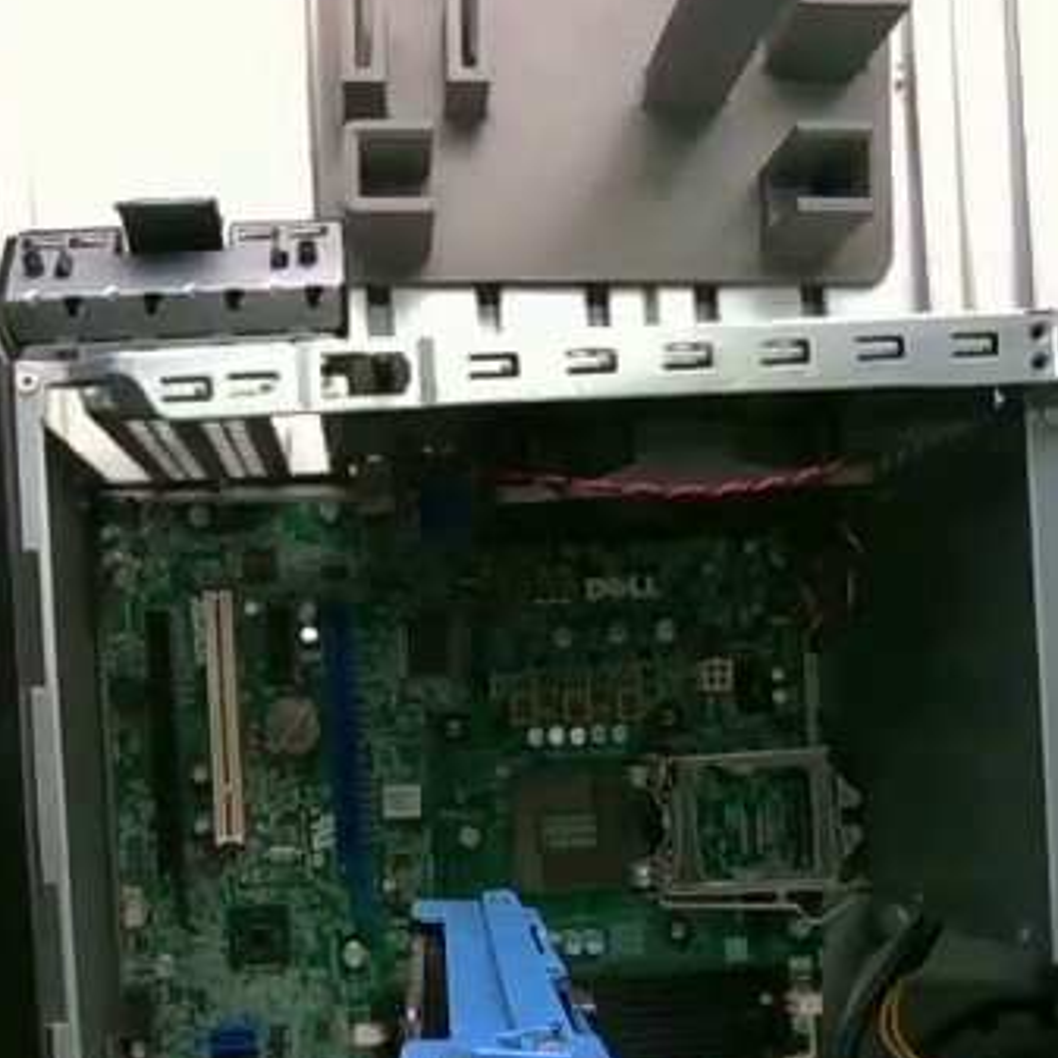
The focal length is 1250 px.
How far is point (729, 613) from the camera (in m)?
0.43
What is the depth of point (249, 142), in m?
0.45
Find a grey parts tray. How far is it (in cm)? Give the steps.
Location: (535, 114)
Endpoints: (315, 117), (890, 117)
Size in the image = 890 − 315 = 575 px
Real size ≈ 21.0 cm
Depth = focal length × real size ÷ size in the image = 1250 × 21.0 ÷ 575 = 45.7 cm
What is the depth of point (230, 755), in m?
0.42
